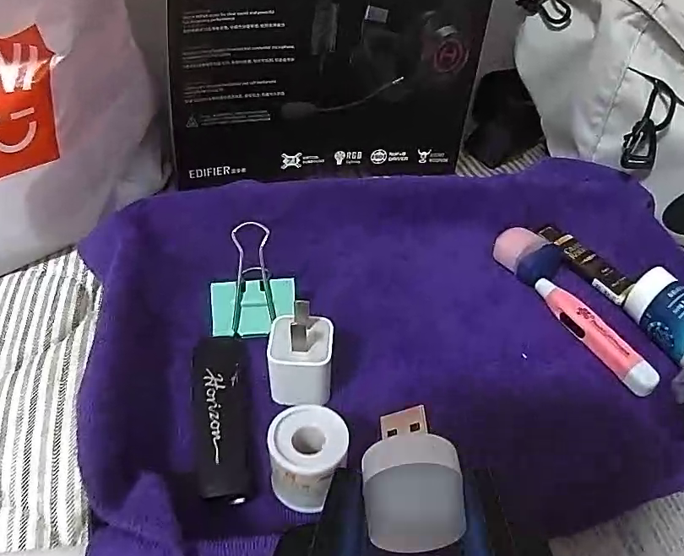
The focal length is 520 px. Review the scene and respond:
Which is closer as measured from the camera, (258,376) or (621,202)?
(258,376)

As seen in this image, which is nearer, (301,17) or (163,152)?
(301,17)

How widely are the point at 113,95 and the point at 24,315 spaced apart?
134 millimetres

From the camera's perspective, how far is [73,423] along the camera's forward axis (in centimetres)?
21.2

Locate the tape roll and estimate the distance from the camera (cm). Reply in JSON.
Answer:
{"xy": [306, 455], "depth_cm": 18.1}

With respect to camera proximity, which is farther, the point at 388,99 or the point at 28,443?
the point at 388,99

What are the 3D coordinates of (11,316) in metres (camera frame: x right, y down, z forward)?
(-0.196, 0.015, 0.261)

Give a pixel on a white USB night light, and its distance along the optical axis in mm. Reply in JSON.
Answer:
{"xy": [411, 497], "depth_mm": 107}

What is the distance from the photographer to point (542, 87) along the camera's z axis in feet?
1.235

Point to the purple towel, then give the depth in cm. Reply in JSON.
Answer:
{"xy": [420, 290], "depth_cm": 28.1}

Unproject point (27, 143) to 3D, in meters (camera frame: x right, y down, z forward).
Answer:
(-0.163, -0.074, 0.226)

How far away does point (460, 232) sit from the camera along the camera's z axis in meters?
0.317

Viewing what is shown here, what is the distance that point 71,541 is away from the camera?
6.64 inches

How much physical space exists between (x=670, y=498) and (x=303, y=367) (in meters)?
0.178

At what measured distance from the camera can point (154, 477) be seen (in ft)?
0.542

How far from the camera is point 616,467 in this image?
19.6cm

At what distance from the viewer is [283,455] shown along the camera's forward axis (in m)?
0.169

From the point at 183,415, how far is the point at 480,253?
0.642 ft

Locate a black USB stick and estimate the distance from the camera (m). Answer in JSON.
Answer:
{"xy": [221, 421], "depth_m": 0.199}

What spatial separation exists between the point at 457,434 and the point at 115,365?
147 millimetres

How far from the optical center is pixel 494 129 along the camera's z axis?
42.3 centimetres
